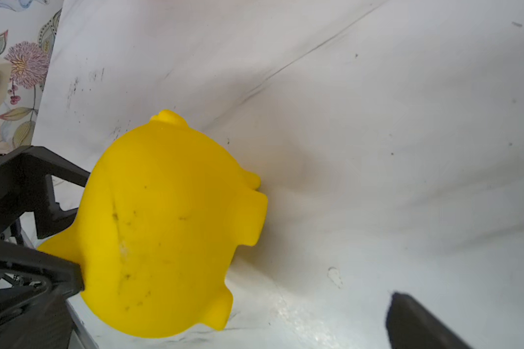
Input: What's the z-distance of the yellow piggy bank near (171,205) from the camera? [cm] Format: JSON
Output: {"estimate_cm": 15.3}
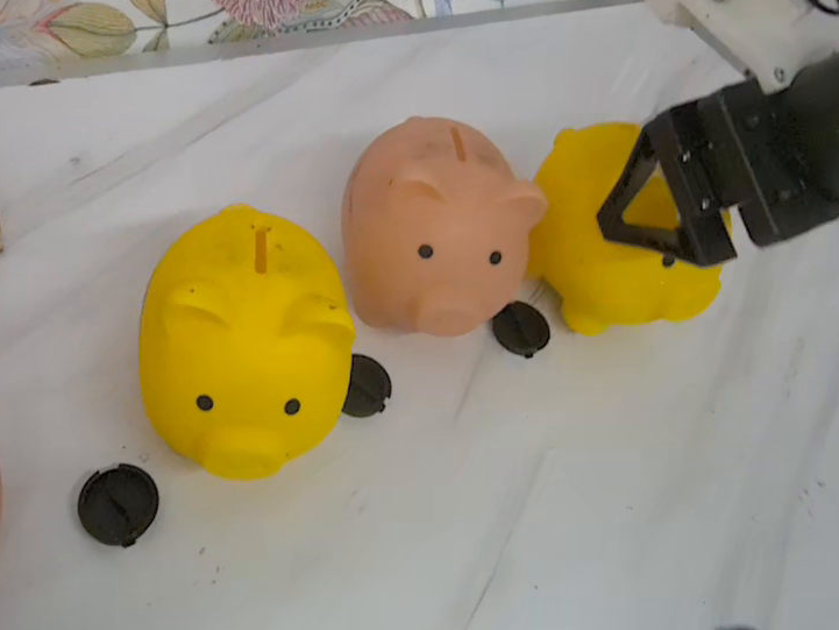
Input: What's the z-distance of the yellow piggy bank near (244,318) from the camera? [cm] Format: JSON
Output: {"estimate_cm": 32.0}
